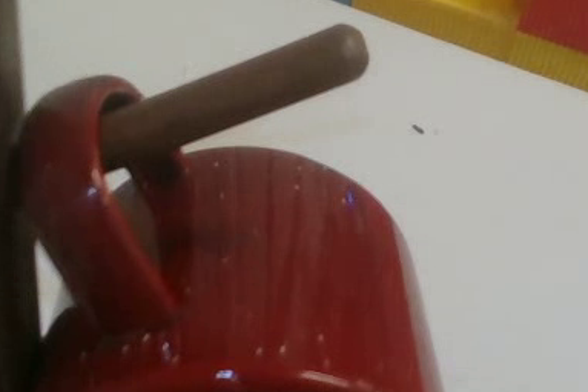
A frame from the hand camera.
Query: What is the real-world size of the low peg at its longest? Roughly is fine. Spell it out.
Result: Five centimetres
